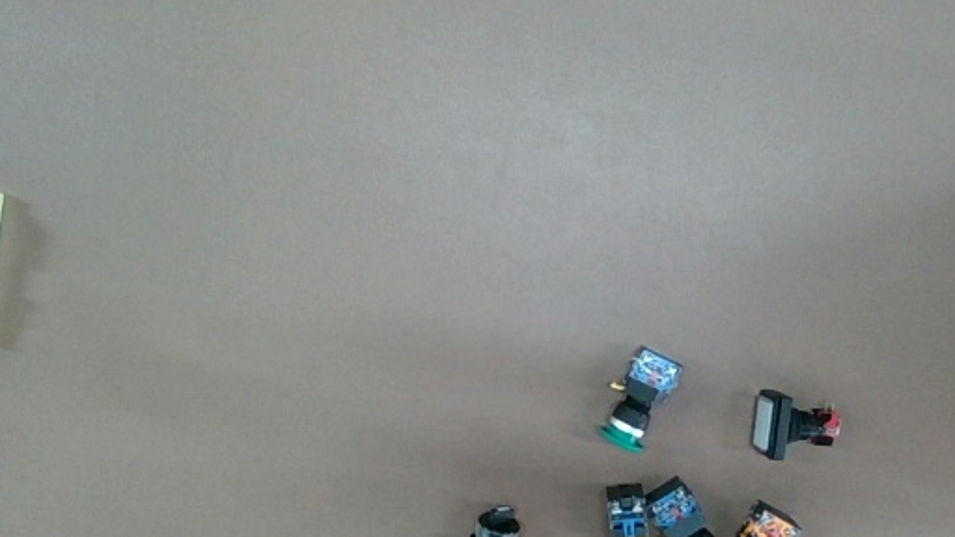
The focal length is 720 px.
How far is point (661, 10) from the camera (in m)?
0.55
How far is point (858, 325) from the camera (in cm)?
58.0
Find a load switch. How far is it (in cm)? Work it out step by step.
Position in the image: (773, 426)
Opposite edges: (755, 423), (840, 430)
Size in pixels = √((840 - 755)² + (430 - 423)²) = 85 px
Physical size ≈ 6.8 cm
Distance = focal length · physical size / size in pixels = 720 · 6.8 / 85 = 57.6 cm
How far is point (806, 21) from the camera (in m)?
0.55
